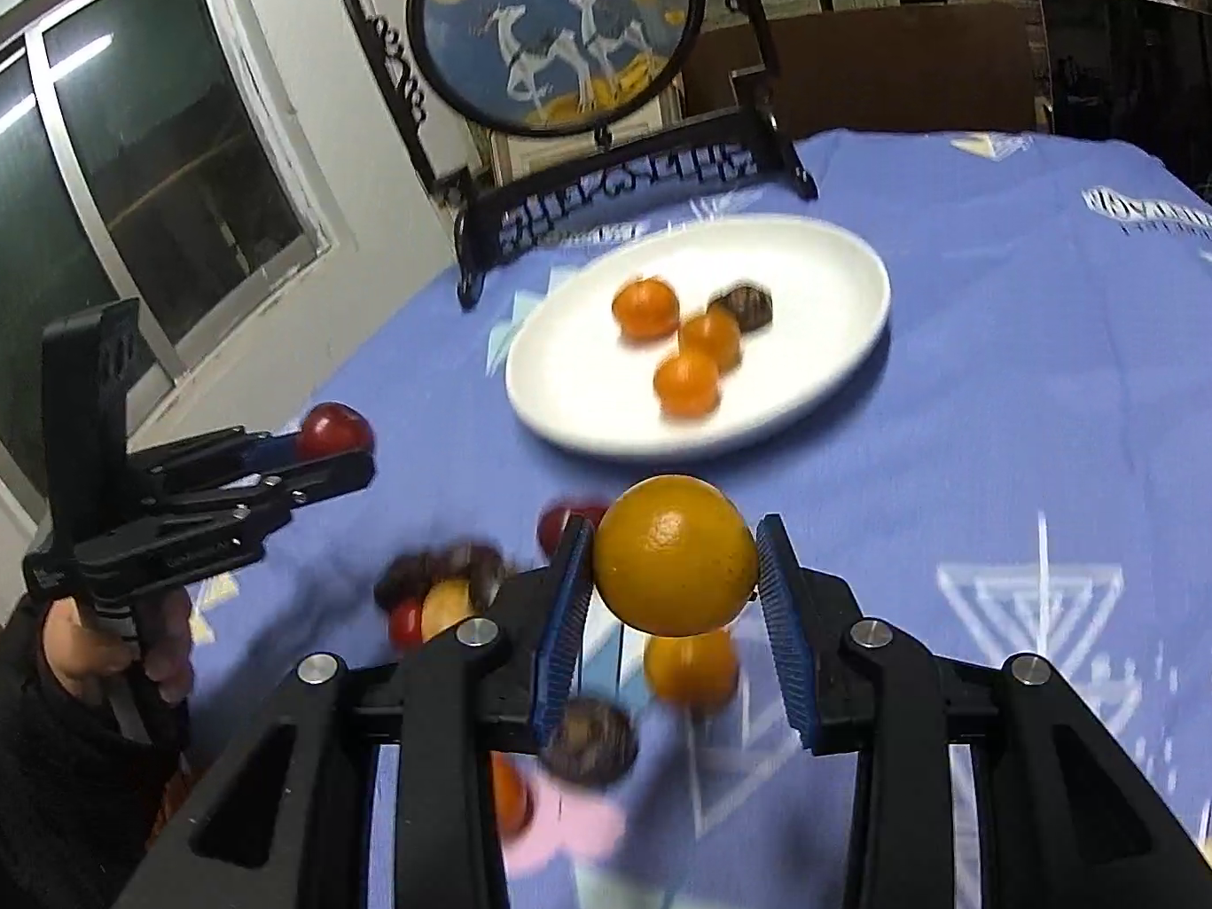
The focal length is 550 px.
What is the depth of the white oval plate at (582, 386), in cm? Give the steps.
True span ~ 24.5 cm
Opposite edges: (509, 396), (889, 282)
Span in the image = sqrt((889 - 509)**2 + (396 - 282)**2) = 397 px
Distance from the camera = focal length * true span / span in the image = 550 * 24.5 / 397 = 33.9 cm
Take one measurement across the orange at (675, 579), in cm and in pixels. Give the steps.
True span ~ 3.6 cm
Opposite edges: (675, 475), (675, 636)
Span in the image = 636 - 475 = 161 px
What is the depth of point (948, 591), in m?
0.196
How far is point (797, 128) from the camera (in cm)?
116.8
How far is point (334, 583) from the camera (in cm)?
28.9
